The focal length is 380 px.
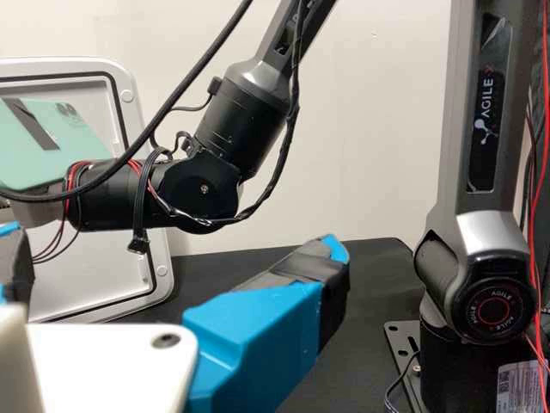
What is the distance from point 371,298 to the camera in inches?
21.82

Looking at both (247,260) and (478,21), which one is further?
(247,260)

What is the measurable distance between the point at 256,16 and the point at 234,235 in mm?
390

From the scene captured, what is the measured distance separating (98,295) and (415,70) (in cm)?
63.6

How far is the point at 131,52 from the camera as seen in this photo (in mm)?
635

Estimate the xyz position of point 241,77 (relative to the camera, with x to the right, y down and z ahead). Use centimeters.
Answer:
(-2.1, -8.6, 25.4)

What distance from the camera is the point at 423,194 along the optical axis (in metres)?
0.75

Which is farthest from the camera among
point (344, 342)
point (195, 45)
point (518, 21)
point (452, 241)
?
point (195, 45)

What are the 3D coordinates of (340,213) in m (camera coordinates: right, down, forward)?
(0.133, 0.011, 0.753)

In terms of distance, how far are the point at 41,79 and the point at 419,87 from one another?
58.7 cm

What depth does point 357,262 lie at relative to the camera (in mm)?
671

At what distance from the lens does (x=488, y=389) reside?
1.003 ft

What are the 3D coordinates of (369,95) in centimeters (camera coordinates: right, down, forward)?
(17.1, -20.0, 68.9)

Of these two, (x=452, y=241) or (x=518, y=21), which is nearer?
(x=518, y=21)

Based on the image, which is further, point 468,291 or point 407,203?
point 407,203

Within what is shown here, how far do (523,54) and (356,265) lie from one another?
0.46 metres

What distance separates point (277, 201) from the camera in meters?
0.74

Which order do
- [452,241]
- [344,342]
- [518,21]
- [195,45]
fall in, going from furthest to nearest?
[195,45] > [344,342] > [452,241] > [518,21]

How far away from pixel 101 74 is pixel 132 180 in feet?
0.98

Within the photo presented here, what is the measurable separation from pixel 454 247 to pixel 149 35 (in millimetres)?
568

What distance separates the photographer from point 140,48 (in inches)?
24.99

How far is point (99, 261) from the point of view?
1.828ft

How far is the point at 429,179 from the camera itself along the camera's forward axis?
0.74m
